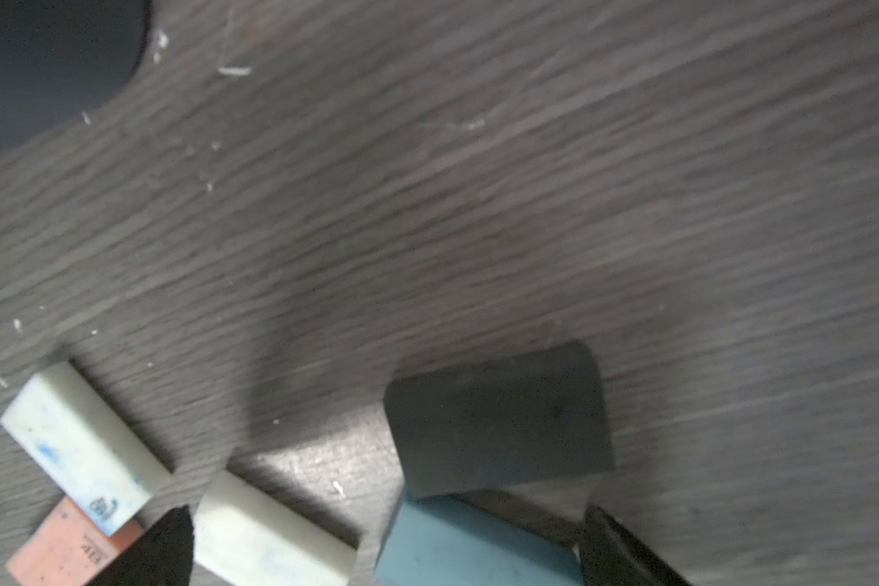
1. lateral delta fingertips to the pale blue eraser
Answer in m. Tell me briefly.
Should be 0.018 meters to the right.
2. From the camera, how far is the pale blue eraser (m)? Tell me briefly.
Estimated at 0.095 meters.
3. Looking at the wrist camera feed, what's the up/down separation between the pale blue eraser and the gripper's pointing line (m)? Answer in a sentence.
I'd say 0.009 meters down.
